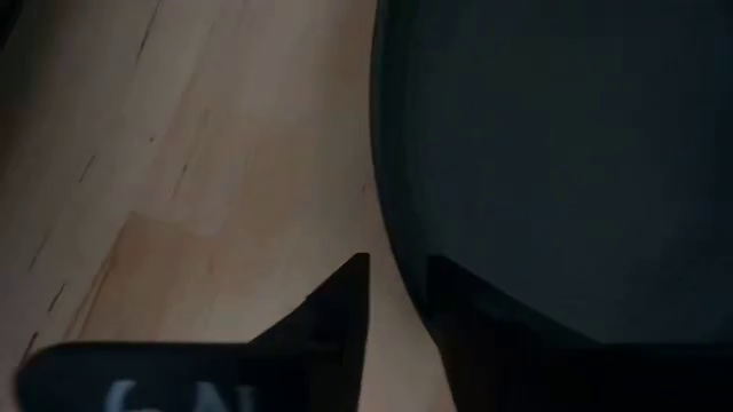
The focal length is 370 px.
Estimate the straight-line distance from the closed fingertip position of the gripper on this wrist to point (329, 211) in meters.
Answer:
0.03

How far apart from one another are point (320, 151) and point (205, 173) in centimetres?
3.5

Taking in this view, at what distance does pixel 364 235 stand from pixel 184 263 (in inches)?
2.26

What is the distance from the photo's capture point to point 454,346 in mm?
82

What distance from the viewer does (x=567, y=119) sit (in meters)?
0.14

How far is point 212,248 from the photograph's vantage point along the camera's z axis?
11.4 centimetres

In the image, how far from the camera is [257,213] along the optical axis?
0.12 meters

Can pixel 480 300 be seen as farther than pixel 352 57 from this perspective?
No

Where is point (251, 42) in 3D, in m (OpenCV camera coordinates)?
(-0.035, -0.050, 0.110)

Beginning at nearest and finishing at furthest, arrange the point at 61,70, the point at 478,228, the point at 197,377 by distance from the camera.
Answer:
the point at 197,377 < the point at 61,70 < the point at 478,228

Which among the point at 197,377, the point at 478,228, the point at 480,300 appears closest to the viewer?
the point at 197,377

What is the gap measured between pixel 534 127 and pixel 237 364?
0.13 meters

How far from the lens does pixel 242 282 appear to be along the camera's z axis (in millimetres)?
118

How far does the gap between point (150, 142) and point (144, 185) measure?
13 millimetres

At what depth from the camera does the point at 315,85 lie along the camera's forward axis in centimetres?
11.8

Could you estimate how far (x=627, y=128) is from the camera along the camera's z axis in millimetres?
144

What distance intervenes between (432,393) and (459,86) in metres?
0.12

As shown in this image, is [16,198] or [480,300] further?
[16,198]

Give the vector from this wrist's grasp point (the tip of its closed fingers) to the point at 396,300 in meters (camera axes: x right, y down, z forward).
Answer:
(0.000, 0.014, 0.026)

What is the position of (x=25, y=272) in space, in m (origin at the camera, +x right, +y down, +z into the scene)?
(-0.093, 0.017, 0.099)

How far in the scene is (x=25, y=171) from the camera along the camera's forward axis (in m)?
0.10

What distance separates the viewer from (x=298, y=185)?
120mm

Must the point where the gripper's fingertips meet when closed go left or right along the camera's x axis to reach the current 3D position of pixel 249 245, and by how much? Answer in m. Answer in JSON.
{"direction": "left", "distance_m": 0.048}

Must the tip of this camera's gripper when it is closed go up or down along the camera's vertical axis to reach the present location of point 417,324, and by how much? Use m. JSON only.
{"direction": "down", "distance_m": 0.024}

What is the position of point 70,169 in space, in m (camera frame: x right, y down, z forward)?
(-0.081, -0.011, 0.100)

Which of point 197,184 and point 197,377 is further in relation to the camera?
point 197,184

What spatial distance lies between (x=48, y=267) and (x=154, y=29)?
0.07m
